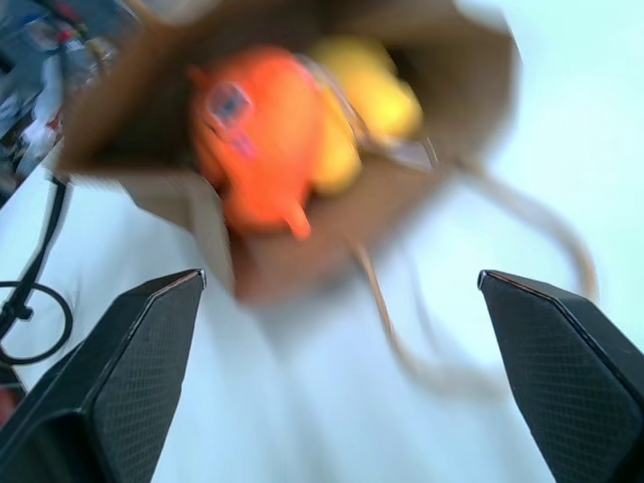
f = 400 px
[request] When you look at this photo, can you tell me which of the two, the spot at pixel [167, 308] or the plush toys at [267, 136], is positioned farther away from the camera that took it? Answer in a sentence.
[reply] Ranking the spot at pixel [167, 308] and the plush toys at [267, 136] by depth, the farther comes out as the plush toys at [267, 136].
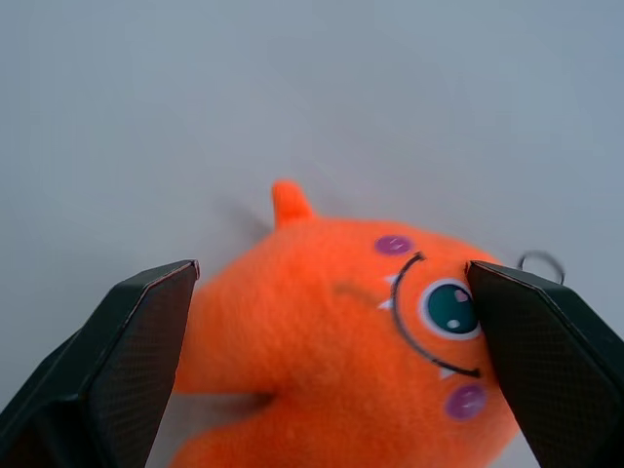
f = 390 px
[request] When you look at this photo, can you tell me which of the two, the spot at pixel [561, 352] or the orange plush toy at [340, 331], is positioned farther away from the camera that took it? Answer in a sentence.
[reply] Ranking the spot at pixel [561, 352] and the orange plush toy at [340, 331] by depth, the farther comes out as the orange plush toy at [340, 331].
